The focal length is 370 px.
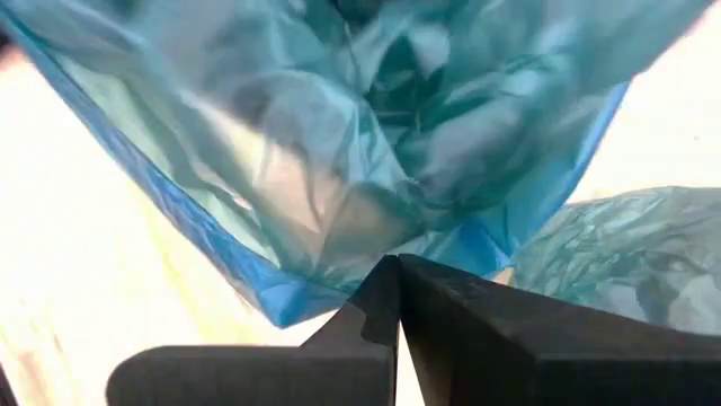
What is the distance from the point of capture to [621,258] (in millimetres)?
188

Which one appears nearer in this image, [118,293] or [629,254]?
[629,254]

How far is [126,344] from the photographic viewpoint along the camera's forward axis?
0.332 metres

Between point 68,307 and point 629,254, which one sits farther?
point 68,307

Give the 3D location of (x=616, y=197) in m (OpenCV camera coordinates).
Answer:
(0.151, -0.004, 0.214)

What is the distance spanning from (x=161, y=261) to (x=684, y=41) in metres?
0.466

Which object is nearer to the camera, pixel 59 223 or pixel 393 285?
pixel 393 285

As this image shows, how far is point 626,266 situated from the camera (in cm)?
18.4

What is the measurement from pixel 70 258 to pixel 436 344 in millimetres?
419

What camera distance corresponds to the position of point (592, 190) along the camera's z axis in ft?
0.877

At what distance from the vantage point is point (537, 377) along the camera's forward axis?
3.9 centimetres

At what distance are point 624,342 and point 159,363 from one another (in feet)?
0.171

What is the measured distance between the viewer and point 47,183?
1.243ft

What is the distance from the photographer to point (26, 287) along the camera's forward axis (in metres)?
0.365

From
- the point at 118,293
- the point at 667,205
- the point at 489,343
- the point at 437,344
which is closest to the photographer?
the point at 489,343

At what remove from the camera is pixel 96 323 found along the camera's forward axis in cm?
34.2

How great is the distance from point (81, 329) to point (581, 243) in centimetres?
42.7

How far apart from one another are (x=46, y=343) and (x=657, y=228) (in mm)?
507

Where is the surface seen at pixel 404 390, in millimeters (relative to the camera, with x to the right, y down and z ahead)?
(33, 141, 274)

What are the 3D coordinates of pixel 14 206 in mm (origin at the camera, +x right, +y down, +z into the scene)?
(-370, 2, 384)

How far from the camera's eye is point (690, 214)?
19.4 centimetres

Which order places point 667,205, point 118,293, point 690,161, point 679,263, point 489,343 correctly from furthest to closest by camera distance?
point 118,293 > point 690,161 > point 667,205 > point 679,263 > point 489,343

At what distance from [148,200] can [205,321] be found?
132mm
